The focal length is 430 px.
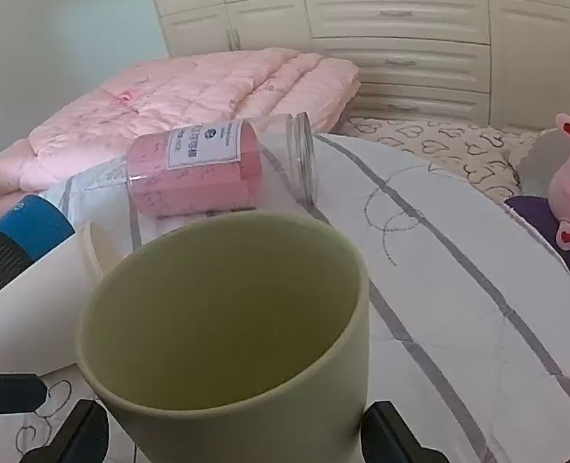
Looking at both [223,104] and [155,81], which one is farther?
[155,81]

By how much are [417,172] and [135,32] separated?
3107mm

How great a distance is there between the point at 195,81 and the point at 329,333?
1279mm

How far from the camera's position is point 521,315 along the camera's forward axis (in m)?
0.207

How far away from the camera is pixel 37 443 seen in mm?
176

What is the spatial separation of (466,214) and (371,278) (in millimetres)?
94

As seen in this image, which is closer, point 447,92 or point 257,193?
point 257,193

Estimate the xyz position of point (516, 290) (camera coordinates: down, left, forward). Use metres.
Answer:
(0.028, -0.133, 0.221)

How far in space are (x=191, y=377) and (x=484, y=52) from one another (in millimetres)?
1850

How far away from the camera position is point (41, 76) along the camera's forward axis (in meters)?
2.344

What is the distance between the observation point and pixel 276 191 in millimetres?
314

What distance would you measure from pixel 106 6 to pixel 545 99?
8.975 feet

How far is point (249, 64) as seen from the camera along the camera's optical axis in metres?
1.361

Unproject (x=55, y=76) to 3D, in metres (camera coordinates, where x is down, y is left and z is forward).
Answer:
(-1.076, 1.444, 2.424)

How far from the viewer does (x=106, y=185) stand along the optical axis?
1.319 feet

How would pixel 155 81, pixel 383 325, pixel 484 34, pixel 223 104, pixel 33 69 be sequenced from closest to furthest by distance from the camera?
1. pixel 383 325
2. pixel 223 104
3. pixel 155 81
4. pixel 484 34
5. pixel 33 69

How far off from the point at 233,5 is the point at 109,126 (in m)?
1.164

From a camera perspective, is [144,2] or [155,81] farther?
[144,2]

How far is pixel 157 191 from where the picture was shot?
303mm

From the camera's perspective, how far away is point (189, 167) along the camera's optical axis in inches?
11.52

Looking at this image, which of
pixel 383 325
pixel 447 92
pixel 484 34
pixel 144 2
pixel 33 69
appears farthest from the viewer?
pixel 144 2

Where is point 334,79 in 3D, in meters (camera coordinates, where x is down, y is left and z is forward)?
(-0.497, -0.170, 1.349)

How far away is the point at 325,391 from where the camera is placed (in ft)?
0.277
